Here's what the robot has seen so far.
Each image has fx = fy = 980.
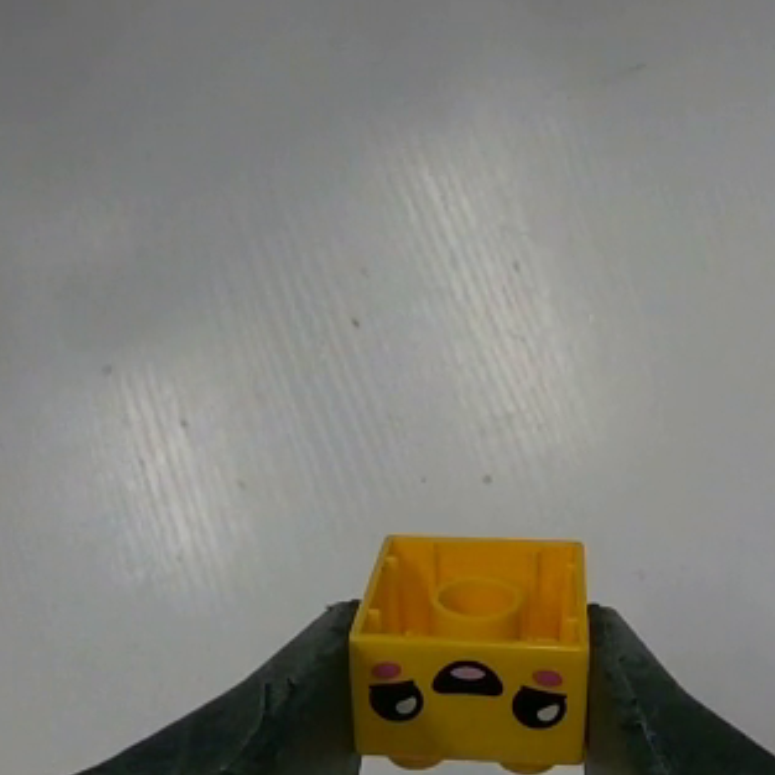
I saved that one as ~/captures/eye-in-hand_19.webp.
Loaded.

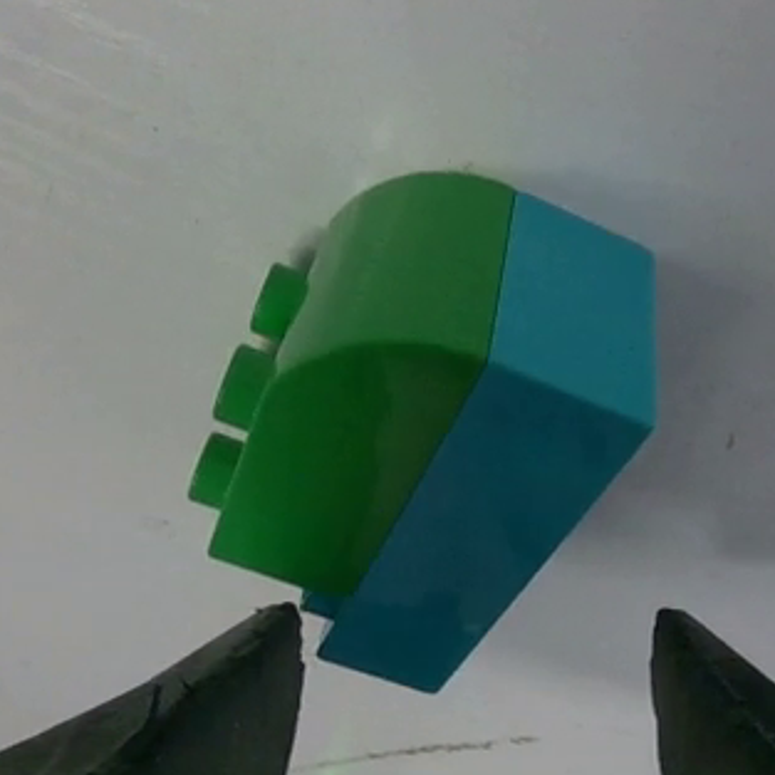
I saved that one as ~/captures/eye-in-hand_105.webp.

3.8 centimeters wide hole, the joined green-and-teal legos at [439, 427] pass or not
No

